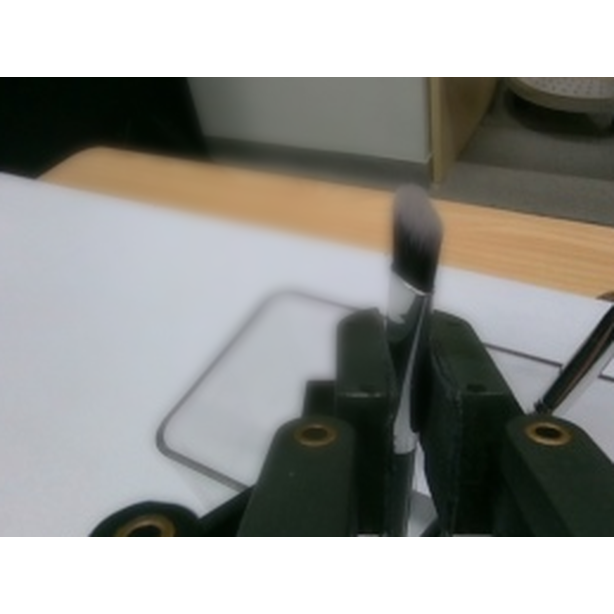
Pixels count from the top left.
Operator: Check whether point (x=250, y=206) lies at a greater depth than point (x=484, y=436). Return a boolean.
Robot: True
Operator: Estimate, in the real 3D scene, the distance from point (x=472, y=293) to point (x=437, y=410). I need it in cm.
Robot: 21.5
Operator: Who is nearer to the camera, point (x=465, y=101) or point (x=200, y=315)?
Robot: point (x=200, y=315)
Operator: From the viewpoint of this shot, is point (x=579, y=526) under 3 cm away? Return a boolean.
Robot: False
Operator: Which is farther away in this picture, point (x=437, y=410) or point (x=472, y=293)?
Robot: point (x=472, y=293)
